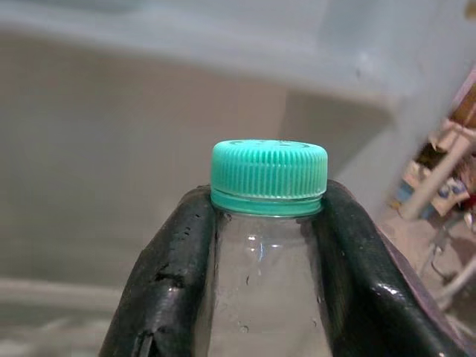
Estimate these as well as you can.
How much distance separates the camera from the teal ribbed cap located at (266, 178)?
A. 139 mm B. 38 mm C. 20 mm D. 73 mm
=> D.
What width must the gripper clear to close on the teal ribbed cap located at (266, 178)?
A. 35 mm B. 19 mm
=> B.
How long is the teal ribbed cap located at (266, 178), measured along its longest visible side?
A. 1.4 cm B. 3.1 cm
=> B.
